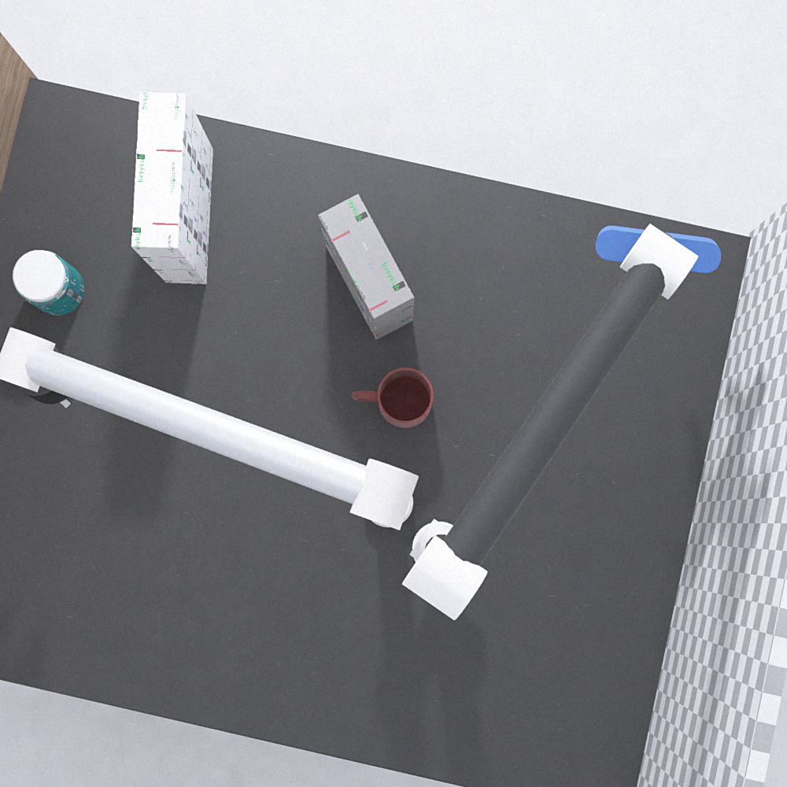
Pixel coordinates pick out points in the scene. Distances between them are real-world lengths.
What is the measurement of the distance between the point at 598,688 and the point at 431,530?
13.77 inches

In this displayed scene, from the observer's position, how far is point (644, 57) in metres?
2.795

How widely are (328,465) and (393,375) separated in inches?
23.02

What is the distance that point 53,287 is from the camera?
6.619 feet

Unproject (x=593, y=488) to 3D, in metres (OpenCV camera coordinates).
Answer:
(0.285, 0.136, 2.118)

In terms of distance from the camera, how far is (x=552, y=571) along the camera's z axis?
2.108m

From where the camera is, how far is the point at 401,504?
1.483m

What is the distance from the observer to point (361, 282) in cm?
192.0

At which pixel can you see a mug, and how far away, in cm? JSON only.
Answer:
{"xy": [401, 397], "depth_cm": 212.6}

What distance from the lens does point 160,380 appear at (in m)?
2.133

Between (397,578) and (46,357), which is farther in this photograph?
(397,578)

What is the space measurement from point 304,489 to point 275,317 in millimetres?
252

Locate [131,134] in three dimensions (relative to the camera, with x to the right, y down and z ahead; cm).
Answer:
(-38.2, -37.9, 216.4)

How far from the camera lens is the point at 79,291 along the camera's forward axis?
2108 mm

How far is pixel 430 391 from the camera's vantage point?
205.6 centimetres

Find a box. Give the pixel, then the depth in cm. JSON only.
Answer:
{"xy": [367, 267], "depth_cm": 192.1}

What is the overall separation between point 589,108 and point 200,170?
1008mm

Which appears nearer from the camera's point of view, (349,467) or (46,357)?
(349,467)

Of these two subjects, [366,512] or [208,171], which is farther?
[208,171]
